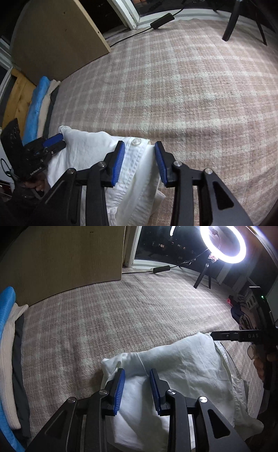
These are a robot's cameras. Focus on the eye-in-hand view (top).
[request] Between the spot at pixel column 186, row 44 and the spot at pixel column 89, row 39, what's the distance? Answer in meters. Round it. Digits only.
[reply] 0.26
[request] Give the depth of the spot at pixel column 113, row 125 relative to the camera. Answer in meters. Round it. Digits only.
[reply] 0.17
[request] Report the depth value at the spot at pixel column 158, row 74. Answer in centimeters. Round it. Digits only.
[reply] 17
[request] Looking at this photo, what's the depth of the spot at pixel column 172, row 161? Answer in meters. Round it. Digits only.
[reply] 0.08
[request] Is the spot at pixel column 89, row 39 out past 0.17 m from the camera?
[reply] yes
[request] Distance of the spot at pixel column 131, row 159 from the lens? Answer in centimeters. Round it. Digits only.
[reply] 12
